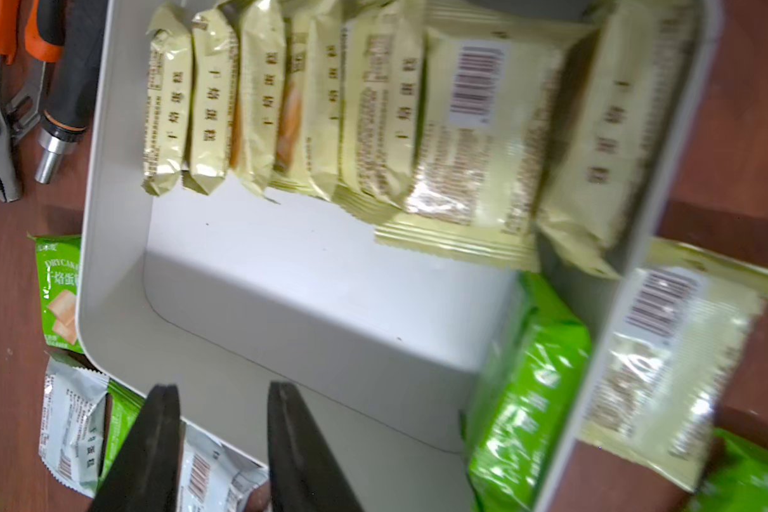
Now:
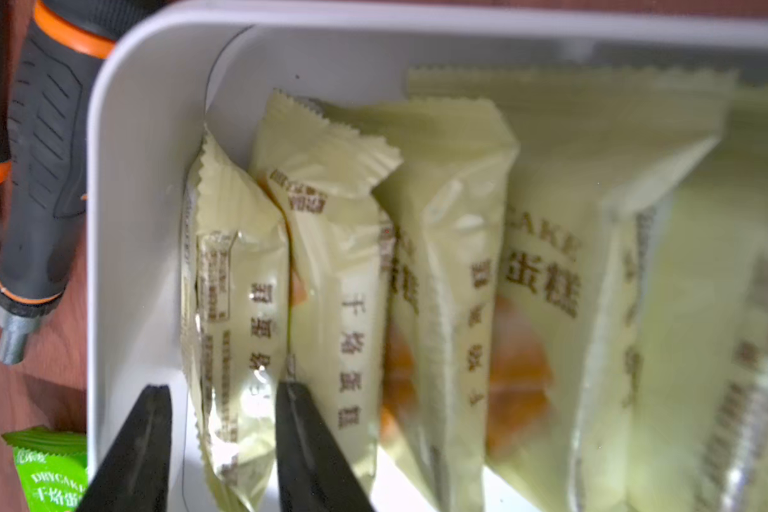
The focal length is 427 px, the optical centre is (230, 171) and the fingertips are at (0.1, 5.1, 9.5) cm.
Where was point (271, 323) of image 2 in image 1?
[180, 95]
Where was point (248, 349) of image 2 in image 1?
[169, 109]
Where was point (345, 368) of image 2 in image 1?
[208, 107]
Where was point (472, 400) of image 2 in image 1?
[265, 122]
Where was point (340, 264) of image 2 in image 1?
[210, 53]
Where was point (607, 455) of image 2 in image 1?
[324, 144]
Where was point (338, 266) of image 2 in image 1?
[209, 54]
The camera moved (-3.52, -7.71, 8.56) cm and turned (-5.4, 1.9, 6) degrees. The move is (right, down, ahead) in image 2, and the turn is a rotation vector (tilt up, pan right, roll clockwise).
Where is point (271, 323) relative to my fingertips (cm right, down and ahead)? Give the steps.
Match in image 1: (180, 95)
Lens distortion: small
With the camera's turn undone = (180, 95) rotated by (5.4, -1.9, -6) degrees = (154, 59)
Shift in y = 59 - 323 = -264 px
Pixels from centre = 59 - 171 = -112 px
Depth = (focal length · move down - pixels from centre · move ahead) / shift = (427 · (-7.71) - (-112) · 8.56) / (-264) = (-3292.17 - (-958.72)) / (-264) = -2333.45 / (-264) = 8.8 cm
Right of the camera ≈ 0.8 cm
Down from the camera ≈ 2.9 cm
Offset = (right, down, depth) - fingertips = (0.8, 2.9, 8.8) - (0.1, 5.1, 9.5) = (0.7, -2.2, -0.7) cm
Between the fingers? no
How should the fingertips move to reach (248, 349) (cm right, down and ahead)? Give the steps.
Match in image 1: (169, 109)
Lens distortion: small
With the camera's turn undone = (169, 109) rotated by (5.4, -1.9, -6) degrees = (145, 75)
Shift in y = 75 - 349 = -274 px
Pixels from centre = 75 - 171 = -96 px
Depth = (focal length · move down - pixels from centre · move ahead) / shift = (427 · (-7.71) - (-96) · 8.56) / (-274) = (-3292.17 - (-821.76)) / (-274) = -2470.41 / (-274) = 9.0 cm
Right of the camera ≈ 0.4 cm
Down from the camera ≈ 3.5 cm
Offset = (right, down, depth) - fingertips = (0.4, 3.5, 9.0) - (0.1, 5.1, 9.5) = (0.3, -1.6, -0.5) cm
Between the fingers? maybe
